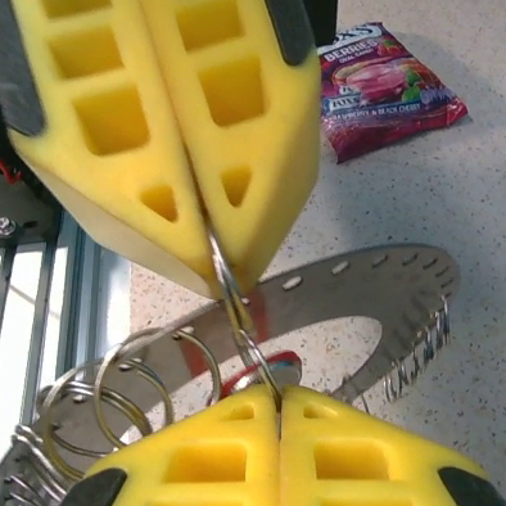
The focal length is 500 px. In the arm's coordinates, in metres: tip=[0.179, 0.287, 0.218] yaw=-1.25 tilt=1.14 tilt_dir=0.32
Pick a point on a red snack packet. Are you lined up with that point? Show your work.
Red snack packet: pixel (383, 96)
Spot straight below the gripper: below the image
Offset right in the image: about 0.092 m
Offset up in the image: about 0.324 m
Image right, in the arm's axes = (cos(yaw), sin(yaw)) = (cos(-1.25), sin(-1.25)) = (0.315, -0.949)
Image up, in the arm's axes = (-sin(yaw), cos(yaw)) = (0.949, 0.315)
Move = offset right * image right + offset up * image up = 0.092 * (0.315, -0.949) + 0.324 * (0.949, 0.315) = (0.336, 0.015) m
Target = tip + move = (0.179, 0.287) + (0.336, 0.015) = (0.515, 0.302) m
Length of the move = sqrt(0.336^2 + 0.015^2) = 0.336 m
Lined up (within 0.02 m)? 0.336 >= 0.02, so no
